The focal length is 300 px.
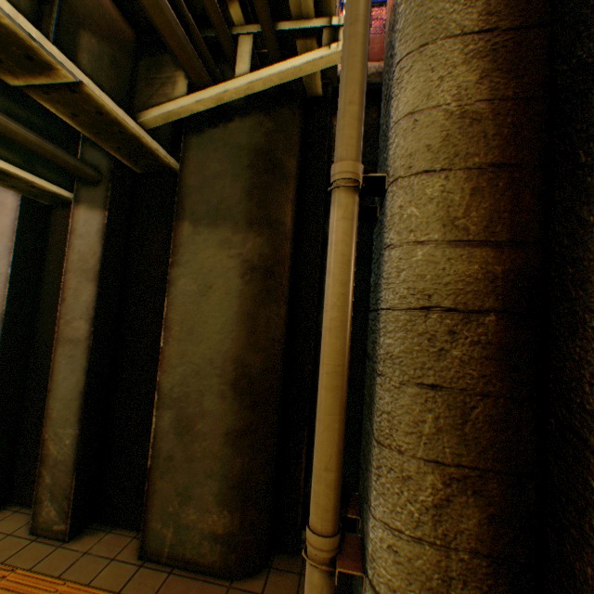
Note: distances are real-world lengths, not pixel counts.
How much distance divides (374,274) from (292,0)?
2.66 meters

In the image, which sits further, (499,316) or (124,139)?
(124,139)

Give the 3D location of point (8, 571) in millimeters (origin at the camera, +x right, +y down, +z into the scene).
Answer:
(-2930, 2788, 3020)

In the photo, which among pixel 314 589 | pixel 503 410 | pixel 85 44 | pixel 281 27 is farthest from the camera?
pixel 281 27

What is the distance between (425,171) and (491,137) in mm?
370

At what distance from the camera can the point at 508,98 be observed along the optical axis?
1645 millimetres

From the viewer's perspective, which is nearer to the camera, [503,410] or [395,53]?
[503,410]

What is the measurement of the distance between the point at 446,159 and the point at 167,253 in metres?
3.43

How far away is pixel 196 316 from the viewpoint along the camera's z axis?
3422 millimetres

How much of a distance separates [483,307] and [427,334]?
0.31 metres

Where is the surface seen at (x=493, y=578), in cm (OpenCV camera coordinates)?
(97, 140, 147)

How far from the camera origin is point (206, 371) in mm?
3348

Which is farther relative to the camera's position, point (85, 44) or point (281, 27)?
point (281, 27)

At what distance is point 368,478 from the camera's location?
2.01 m

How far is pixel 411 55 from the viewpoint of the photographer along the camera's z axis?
1.85m

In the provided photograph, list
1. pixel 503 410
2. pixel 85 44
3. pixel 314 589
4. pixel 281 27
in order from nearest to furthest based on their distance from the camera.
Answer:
1. pixel 503 410
2. pixel 314 589
3. pixel 85 44
4. pixel 281 27

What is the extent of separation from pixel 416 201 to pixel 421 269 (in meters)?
0.40

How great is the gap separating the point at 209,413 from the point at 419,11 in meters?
3.81

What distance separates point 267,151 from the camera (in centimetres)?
345

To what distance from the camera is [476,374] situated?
156 centimetres

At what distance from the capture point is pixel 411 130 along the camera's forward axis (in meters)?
1.80

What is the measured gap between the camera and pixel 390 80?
2.22m

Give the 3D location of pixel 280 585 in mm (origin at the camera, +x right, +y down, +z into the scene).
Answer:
(-170, 3009, 3102)
